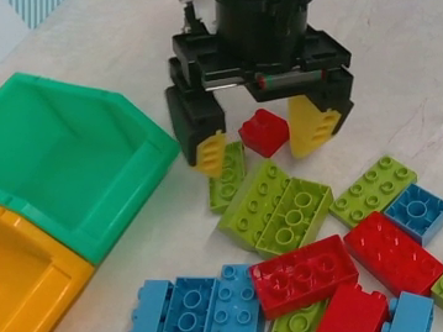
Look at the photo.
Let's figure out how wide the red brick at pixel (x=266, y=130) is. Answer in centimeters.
3.7 cm

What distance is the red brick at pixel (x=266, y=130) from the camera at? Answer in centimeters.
41.0 cm

